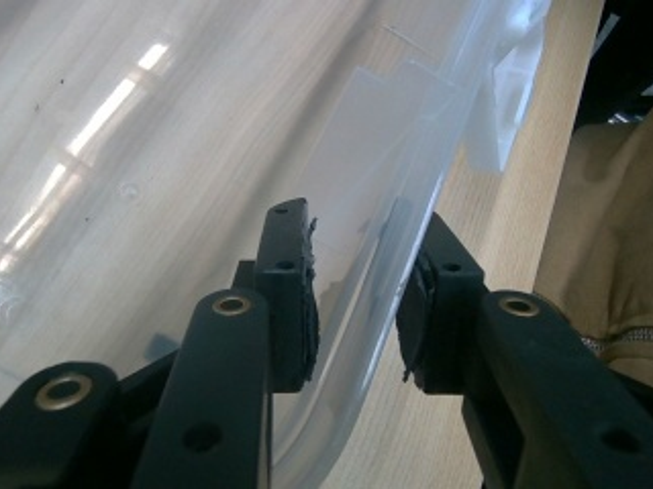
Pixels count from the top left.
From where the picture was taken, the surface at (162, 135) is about 17.5 centimeters away.
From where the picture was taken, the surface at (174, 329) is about 15.6 centimeters away.
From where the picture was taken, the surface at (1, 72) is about 16.4 centimeters away.
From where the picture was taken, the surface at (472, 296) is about 8.2 centimeters away.
